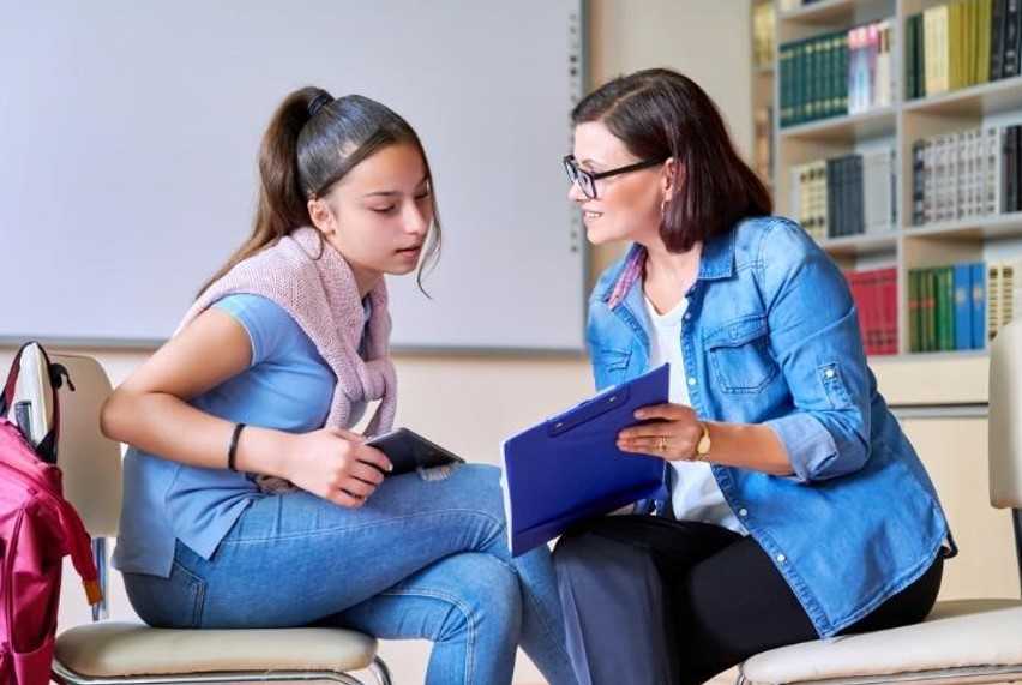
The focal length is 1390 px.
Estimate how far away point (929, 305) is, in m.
3.373
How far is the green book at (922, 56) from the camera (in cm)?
337.3
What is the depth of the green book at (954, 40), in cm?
328.3
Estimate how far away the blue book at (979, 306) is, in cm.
328.5
